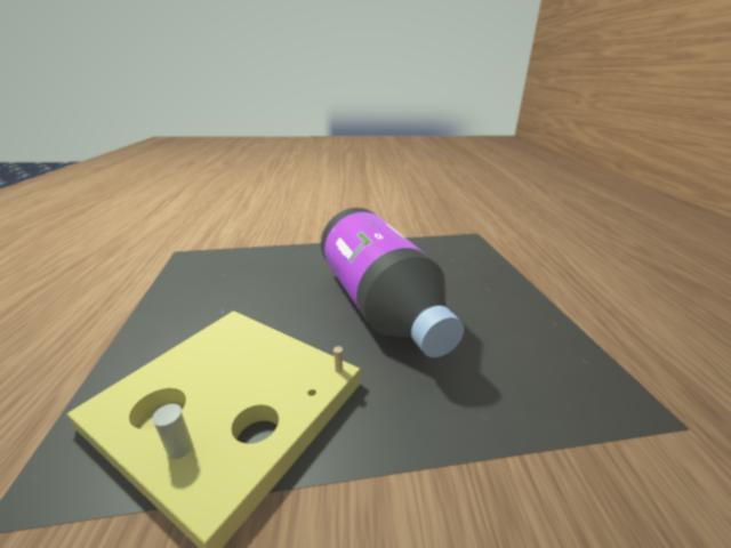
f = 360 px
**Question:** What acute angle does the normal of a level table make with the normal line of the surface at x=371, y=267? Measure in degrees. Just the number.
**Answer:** 44

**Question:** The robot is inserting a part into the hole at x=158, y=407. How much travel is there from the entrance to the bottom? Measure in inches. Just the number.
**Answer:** 0.5

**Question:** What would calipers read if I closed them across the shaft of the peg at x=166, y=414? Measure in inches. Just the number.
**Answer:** 0.5

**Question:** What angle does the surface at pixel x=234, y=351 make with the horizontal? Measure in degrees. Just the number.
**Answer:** 0

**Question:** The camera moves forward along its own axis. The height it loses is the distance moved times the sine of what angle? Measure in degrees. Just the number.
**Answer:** 29

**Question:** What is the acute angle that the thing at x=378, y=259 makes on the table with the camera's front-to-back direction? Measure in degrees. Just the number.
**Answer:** 22

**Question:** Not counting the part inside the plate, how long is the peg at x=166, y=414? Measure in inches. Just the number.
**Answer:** 1.0

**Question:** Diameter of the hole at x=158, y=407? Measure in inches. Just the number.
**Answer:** 1.1

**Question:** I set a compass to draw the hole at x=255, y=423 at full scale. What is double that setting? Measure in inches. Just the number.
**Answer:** 1.0

